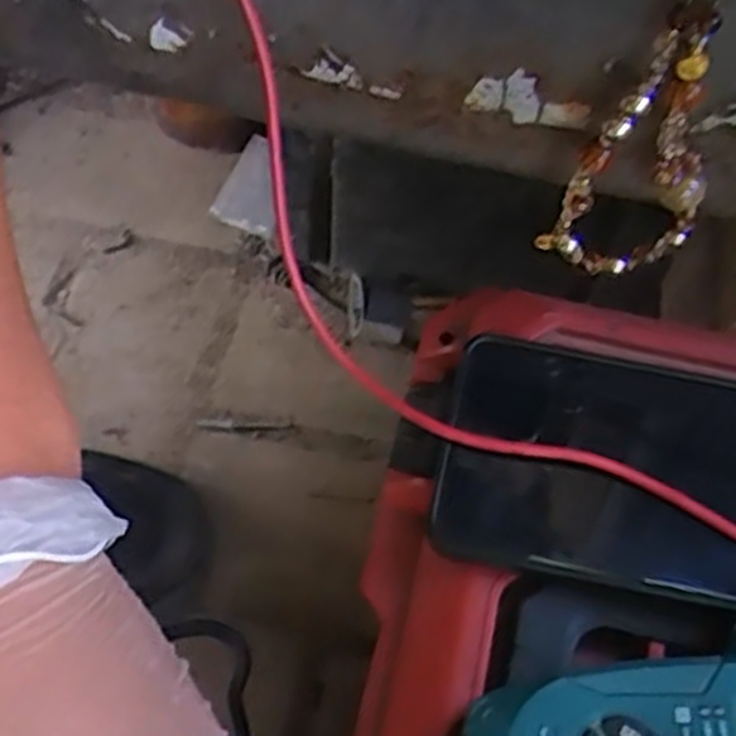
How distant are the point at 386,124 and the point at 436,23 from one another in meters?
0.053

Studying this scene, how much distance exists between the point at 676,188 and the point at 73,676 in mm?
228

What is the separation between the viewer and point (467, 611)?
0.993ft

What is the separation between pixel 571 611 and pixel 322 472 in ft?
0.741

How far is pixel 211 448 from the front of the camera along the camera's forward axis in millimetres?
513

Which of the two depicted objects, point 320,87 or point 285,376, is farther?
point 285,376

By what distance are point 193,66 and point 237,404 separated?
0.230 m

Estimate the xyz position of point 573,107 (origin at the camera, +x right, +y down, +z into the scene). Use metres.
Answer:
(0.066, -0.083, 0.300)

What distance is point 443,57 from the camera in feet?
0.953

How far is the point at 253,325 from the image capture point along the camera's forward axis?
54.6 centimetres

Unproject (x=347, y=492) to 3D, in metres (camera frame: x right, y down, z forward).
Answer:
(-0.010, 0.065, 0.499)

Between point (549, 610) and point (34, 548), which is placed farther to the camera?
point (549, 610)

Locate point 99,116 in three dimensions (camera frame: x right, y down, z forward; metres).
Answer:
(-0.172, -0.161, 0.619)

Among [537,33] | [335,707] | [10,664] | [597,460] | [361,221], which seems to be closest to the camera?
[10,664]

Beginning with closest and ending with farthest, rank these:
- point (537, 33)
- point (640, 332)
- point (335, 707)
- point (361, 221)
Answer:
point (537, 33) < point (640, 332) < point (335, 707) < point (361, 221)

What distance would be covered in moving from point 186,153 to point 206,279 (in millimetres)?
97

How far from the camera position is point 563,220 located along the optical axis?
0.322m

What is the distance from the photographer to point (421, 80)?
30.4cm

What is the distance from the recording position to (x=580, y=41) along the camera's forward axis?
27.9 cm

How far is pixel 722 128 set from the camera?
29.5 centimetres

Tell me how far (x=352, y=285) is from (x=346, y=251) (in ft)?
0.086

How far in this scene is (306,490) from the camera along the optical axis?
0.499m

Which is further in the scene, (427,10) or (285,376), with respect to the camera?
(285,376)
